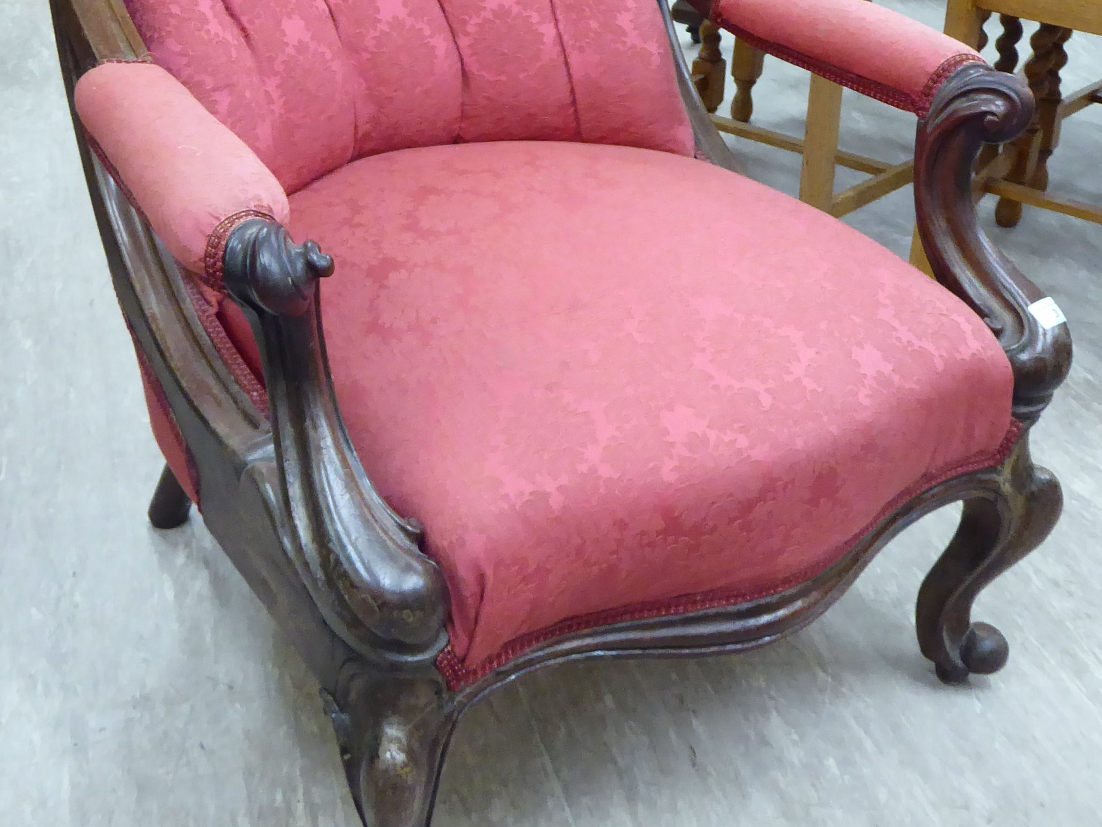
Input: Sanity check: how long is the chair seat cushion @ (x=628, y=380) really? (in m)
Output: 0.60 m
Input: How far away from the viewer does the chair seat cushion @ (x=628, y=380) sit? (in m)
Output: 1.52 m
